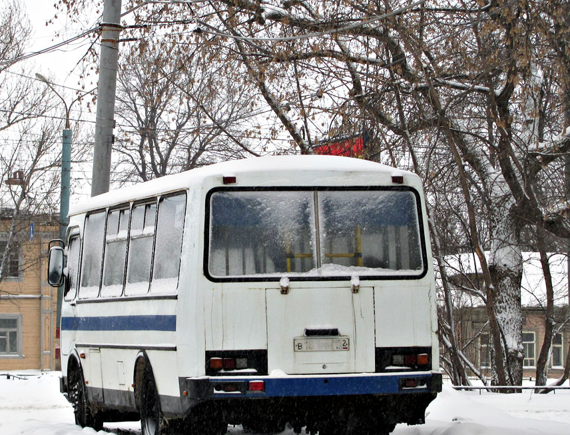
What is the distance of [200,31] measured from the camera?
18.1m

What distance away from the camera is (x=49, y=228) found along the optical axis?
4971 centimetres

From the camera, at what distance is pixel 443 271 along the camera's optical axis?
20023mm

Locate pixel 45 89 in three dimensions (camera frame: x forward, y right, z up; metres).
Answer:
(42.23, -9.42, 5.03)

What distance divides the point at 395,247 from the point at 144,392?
2.85m

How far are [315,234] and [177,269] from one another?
1.26 m

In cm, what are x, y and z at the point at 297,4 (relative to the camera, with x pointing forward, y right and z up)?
(1818, 21, 360)

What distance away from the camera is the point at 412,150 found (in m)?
17.7

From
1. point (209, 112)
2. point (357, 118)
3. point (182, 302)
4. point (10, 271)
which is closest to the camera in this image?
point (182, 302)

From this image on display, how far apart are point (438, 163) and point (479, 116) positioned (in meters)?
1.35

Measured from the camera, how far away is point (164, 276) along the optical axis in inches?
387

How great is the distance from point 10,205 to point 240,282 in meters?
40.3

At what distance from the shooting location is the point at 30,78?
136ft

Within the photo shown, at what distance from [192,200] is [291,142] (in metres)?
10.9

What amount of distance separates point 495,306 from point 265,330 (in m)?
12.3

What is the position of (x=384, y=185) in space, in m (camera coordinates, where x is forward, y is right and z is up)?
(9.61, 0.89, 0.29)

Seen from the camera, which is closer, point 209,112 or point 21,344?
point 209,112

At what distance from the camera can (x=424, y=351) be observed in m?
9.32

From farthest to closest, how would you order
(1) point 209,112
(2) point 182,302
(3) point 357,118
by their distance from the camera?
(1) point 209,112 > (3) point 357,118 > (2) point 182,302

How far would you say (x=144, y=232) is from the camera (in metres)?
10.6

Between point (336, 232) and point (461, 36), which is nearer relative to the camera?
point (336, 232)

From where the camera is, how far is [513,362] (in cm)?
2062
